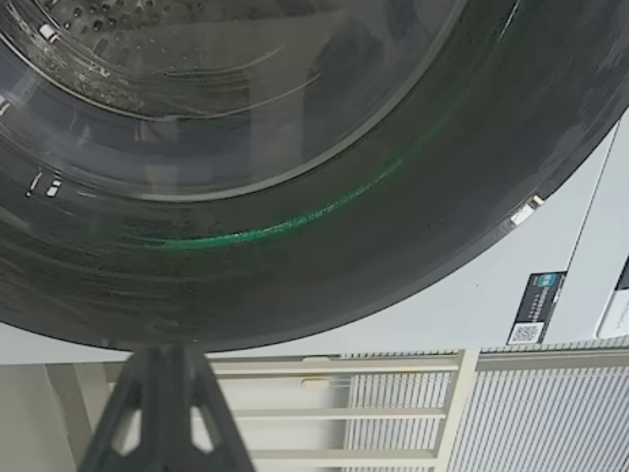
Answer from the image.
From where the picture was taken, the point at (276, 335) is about 16.1 inches away.
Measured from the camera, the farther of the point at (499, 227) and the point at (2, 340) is the point at (2, 340).
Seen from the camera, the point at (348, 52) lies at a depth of 14.4 inches.
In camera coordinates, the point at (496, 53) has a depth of 13.8 inches.
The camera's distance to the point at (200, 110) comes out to 15.0 inches.
